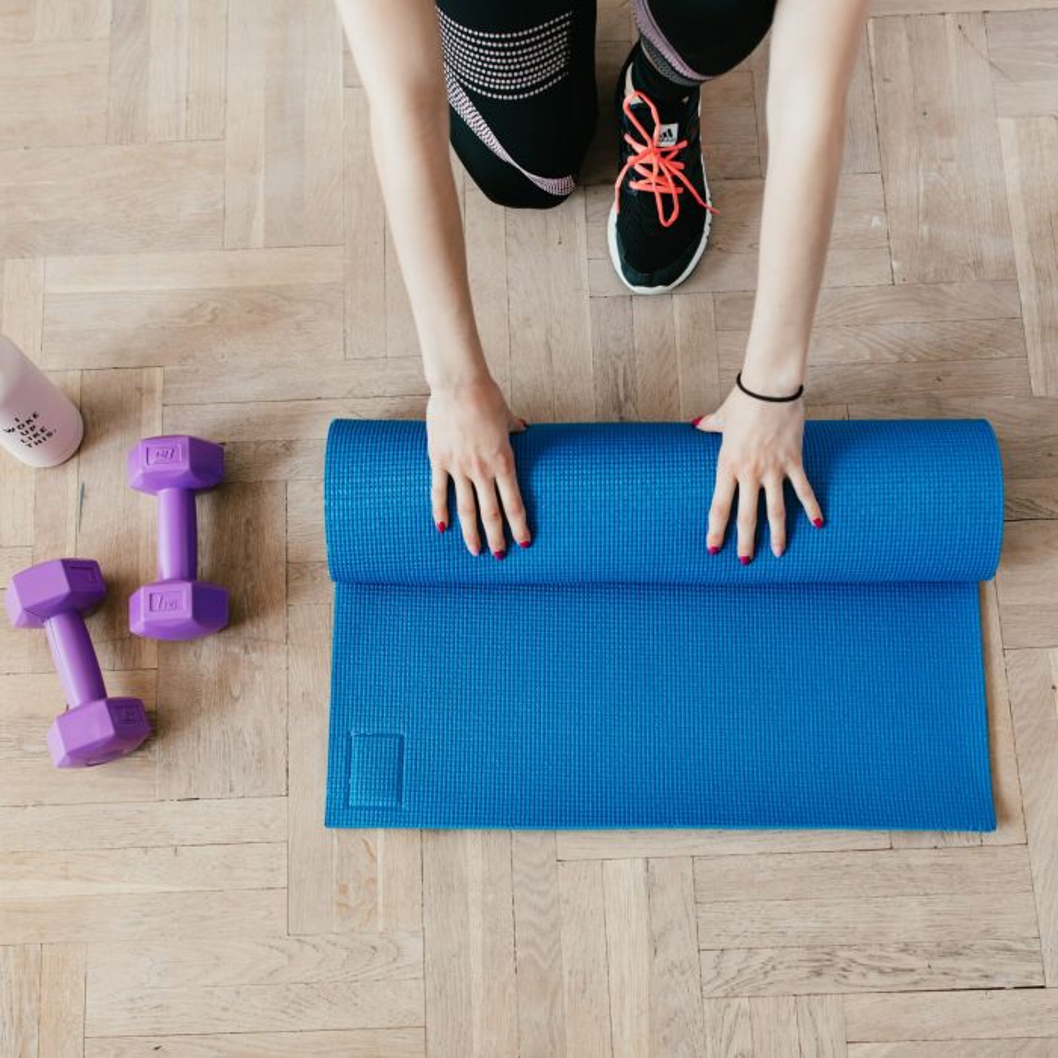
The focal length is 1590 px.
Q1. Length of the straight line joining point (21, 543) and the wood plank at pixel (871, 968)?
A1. I'd say 0.90 meters.

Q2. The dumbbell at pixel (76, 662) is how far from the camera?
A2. Depth: 1.46 meters.

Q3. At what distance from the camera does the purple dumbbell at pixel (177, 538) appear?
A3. It's about 1.48 meters away.

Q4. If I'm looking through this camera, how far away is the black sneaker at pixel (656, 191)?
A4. Somewhere near 1.52 meters.

